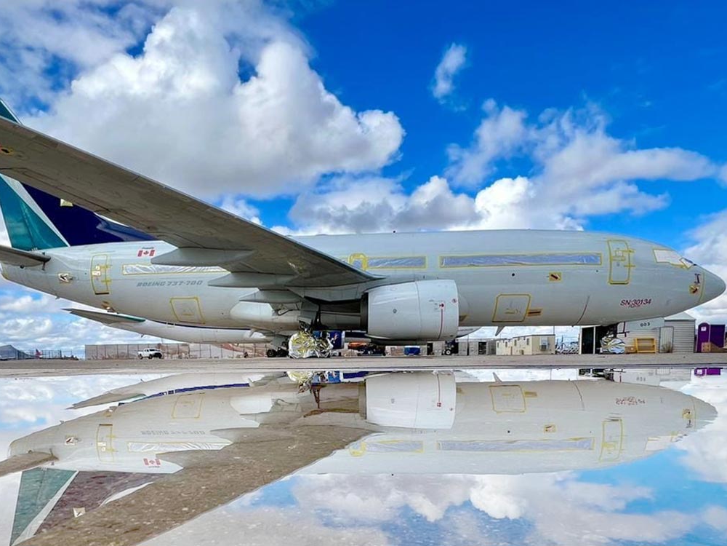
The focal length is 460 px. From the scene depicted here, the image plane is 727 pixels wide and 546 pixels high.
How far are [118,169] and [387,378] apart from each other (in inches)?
170

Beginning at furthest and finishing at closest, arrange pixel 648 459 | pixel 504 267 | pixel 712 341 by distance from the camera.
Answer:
pixel 712 341, pixel 504 267, pixel 648 459

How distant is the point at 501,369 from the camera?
659 centimetres

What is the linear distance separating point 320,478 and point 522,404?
6.35ft

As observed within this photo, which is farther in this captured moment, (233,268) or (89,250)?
(89,250)

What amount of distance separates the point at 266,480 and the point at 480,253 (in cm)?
918

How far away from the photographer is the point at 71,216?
12573 millimetres

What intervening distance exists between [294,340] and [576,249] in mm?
6615

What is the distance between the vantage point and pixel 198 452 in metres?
1.89

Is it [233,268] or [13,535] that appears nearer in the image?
[13,535]

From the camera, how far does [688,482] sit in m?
1.47

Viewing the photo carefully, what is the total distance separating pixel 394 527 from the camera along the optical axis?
3.77ft

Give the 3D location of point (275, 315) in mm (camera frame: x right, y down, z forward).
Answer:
(-2166, 1048, 11233)

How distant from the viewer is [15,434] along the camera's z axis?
2.36 m

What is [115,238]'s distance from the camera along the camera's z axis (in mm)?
13142

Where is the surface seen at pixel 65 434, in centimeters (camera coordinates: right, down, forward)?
(-148, 80, 227)

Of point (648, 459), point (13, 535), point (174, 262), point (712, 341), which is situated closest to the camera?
point (13, 535)

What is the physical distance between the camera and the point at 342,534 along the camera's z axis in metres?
1.11

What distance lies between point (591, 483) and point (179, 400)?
2938mm

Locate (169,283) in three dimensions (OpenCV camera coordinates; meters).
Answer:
(-4.81, 0.26, 11.35)

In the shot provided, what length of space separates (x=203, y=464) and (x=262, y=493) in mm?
441

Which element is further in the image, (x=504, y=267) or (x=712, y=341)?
(x=712, y=341)

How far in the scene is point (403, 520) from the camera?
46.7 inches
